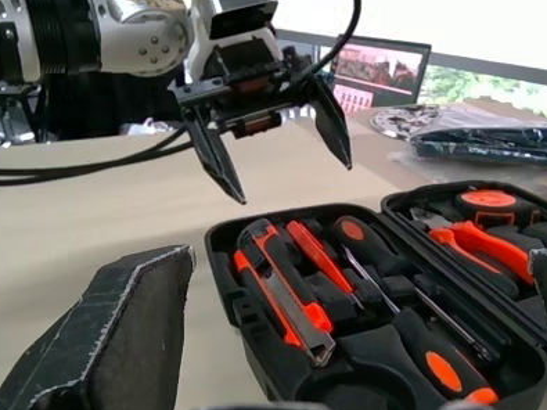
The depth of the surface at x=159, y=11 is 36.5 cm.
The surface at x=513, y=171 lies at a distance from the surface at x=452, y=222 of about 20.0 cm.
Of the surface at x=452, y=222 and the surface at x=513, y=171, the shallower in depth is the surface at x=452, y=222.
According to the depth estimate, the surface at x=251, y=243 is 39.3 cm from the camera.
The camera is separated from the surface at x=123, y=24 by 36.1 cm.
